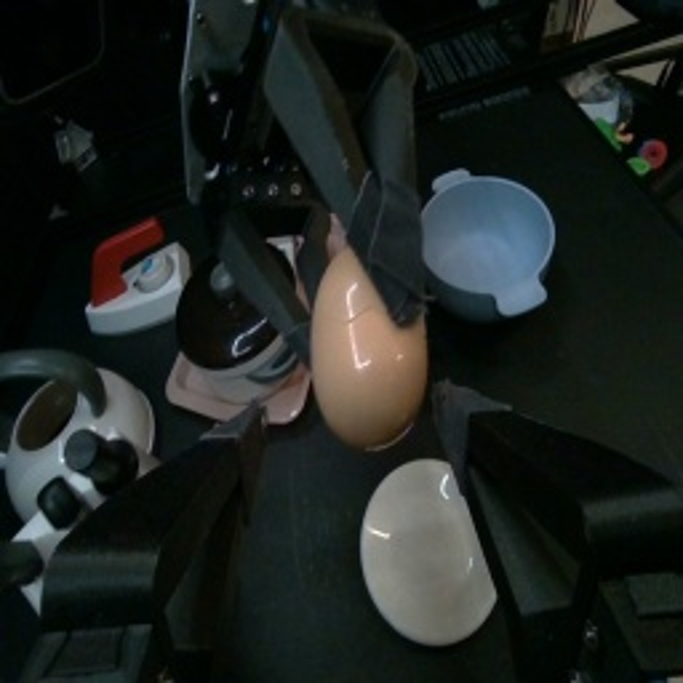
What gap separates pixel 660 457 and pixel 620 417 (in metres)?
0.033

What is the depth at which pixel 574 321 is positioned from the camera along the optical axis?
0.383 meters

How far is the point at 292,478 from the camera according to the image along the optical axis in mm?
357

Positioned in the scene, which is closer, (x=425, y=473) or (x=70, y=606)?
(x=70, y=606)

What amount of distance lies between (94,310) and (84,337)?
0.037 meters

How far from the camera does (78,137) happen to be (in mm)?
751

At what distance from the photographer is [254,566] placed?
1.069 ft

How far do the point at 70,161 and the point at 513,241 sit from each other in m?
0.733

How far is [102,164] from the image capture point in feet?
2.322

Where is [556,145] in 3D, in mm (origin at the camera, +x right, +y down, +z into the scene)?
(261, -183, 507)

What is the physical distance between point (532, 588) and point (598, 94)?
0.993m

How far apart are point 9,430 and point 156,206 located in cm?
31.9

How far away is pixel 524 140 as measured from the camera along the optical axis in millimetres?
522

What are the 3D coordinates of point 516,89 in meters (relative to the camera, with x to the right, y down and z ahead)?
(0.242, -0.267, 0.579)

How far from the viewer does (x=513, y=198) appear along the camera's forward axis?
0.412 metres

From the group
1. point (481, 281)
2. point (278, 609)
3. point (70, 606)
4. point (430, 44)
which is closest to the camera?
point (70, 606)

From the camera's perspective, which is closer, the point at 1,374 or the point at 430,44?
the point at 1,374

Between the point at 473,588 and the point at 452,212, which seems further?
the point at 452,212

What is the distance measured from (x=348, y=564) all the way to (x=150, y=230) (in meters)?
0.349

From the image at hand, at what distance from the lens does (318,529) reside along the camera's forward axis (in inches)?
13.06

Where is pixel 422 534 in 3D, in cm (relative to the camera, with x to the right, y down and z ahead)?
(5.8, 10.4, 30.3)

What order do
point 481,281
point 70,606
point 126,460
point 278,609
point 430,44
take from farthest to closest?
point 430,44
point 481,281
point 278,609
point 126,460
point 70,606

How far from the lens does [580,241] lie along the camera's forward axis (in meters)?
0.428
